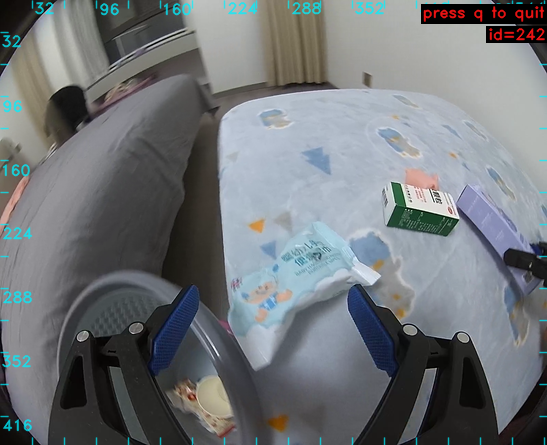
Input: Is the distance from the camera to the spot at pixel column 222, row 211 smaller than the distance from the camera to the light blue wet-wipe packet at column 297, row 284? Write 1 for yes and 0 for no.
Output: 0
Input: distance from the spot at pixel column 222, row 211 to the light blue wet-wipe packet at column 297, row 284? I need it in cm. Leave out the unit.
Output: 13.1
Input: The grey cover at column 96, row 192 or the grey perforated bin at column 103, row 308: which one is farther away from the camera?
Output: grey cover
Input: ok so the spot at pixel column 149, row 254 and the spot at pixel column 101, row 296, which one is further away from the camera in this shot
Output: spot at pixel column 149, row 254
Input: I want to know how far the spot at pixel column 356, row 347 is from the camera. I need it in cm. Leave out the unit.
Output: 13.0
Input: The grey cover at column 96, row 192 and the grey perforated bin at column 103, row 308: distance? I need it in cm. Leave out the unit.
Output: 25.4
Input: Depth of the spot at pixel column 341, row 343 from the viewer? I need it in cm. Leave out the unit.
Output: 13.4
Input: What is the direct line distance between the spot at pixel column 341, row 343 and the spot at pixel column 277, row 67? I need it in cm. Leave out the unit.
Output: 194.4
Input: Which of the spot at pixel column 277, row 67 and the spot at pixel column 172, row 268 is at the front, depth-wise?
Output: spot at pixel column 172, row 268
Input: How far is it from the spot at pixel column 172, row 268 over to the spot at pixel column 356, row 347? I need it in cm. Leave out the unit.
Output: 72.4
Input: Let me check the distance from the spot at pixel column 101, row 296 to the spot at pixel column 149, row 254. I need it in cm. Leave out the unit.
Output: 26.9
